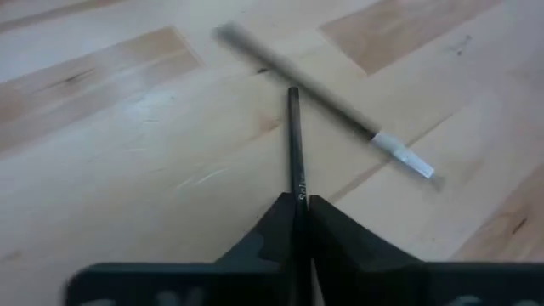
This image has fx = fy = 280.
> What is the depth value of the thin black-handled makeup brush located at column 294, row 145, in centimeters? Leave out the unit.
9.8
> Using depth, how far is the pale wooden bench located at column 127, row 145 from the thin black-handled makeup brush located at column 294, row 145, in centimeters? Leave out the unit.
5.8
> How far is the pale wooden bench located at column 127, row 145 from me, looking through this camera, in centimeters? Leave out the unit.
9.5
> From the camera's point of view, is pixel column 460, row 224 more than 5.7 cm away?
Yes
